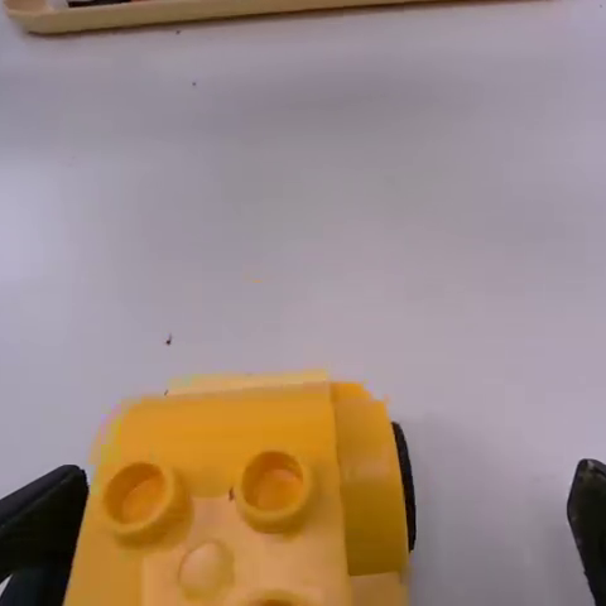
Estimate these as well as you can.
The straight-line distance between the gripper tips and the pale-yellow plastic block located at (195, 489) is 3 cm.
